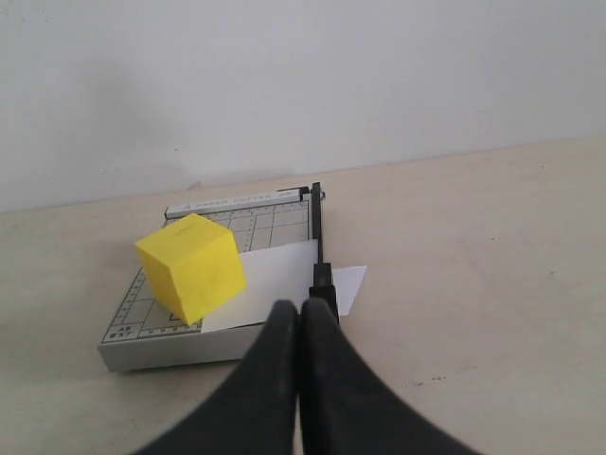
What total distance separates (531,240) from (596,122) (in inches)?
11.44

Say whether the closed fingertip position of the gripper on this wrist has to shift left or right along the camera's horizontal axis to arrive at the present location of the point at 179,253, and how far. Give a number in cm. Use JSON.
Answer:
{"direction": "left", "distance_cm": 9.6}

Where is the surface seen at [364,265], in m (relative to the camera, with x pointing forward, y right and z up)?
(0.484, 0.065, -0.060)

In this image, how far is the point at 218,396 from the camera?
0.07 m

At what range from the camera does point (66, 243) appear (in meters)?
0.64

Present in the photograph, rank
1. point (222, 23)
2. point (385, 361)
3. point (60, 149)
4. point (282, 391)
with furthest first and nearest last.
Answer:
point (60, 149), point (222, 23), point (385, 361), point (282, 391)

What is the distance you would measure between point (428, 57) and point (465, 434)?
0.47 m

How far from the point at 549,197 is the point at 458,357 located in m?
0.28

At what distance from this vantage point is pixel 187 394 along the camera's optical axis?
0.37m

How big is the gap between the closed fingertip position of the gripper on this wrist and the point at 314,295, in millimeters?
237

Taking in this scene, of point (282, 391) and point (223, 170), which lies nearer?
point (282, 391)

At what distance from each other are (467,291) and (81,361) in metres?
0.35

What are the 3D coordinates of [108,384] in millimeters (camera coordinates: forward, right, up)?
(397, -163, -148)

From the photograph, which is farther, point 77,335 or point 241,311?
point 77,335

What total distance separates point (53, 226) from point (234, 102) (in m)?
0.33

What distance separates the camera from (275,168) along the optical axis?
2.320 ft

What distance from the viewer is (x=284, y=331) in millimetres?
97

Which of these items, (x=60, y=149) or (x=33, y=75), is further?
(x=60, y=149)

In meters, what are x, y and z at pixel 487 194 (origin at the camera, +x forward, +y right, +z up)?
(0.571, 0.226, 0.016)

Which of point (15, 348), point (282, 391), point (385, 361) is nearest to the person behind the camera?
point (282, 391)

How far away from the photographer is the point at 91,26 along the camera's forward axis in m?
0.61

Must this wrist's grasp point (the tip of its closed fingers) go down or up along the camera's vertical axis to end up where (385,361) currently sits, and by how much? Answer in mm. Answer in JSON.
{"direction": "down", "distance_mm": 89}

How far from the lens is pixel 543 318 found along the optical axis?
1.255 feet

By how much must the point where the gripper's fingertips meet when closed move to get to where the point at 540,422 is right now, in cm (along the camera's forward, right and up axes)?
(18.5, 15.5, -10.7)

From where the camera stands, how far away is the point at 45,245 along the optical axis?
644 mm

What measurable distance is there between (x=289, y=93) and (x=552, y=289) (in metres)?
0.41

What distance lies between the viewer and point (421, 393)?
338 millimetres
